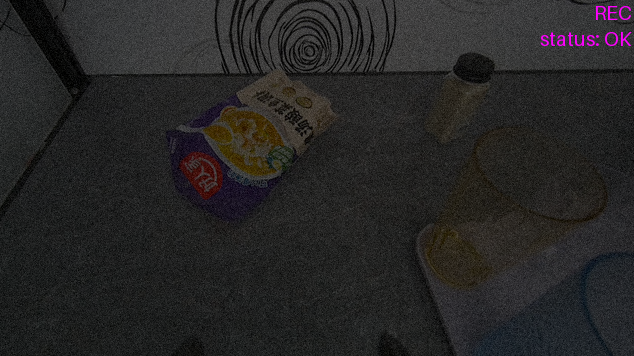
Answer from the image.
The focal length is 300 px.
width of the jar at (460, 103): 2.1in
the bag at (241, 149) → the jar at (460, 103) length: 11.2in
